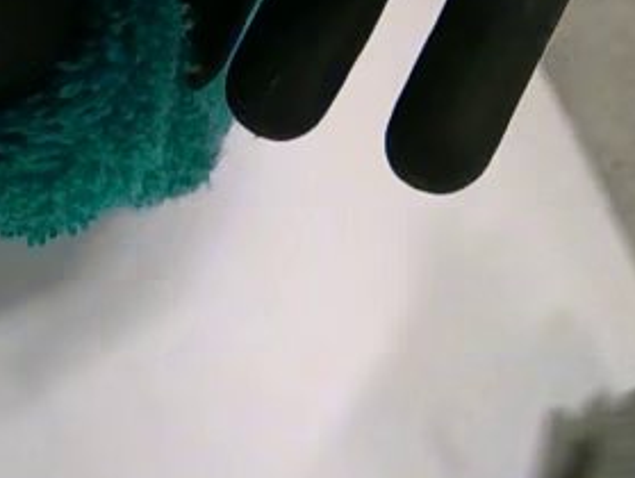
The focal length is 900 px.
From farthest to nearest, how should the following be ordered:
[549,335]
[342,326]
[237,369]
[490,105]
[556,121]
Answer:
[556,121] → [549,335] → [342,326] → [237,369] → [490,105]

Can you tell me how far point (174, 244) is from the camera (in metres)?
0.25

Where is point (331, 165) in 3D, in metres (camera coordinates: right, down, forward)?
(0.004, -0.028, 0.339)

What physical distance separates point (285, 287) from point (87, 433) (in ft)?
0.33

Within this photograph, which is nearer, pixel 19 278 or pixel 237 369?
pixel 19 278

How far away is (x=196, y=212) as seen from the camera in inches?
10.28

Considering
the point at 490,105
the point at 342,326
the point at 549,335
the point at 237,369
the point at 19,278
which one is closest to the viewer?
the point at 490,105

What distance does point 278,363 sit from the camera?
271 millimetres

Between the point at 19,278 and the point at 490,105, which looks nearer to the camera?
the point at 490,105

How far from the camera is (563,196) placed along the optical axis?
1.912ft

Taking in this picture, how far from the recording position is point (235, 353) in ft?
0.84

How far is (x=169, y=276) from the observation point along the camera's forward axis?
0.796 ft

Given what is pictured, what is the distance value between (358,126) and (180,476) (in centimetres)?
18.6

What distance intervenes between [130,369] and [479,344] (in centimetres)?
20.4

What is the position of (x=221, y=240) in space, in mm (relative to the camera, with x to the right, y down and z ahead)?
(-29, 0, 268)

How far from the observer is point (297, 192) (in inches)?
12.29

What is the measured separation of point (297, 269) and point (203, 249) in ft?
0.15

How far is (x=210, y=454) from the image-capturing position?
0.23 m

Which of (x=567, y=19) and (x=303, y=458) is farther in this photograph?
(x=567, y=19)

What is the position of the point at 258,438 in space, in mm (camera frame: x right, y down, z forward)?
(-17, 55, 252)

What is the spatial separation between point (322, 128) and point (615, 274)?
0.34 m

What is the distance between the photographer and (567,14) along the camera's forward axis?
2.139ft

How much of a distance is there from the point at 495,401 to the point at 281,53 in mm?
278
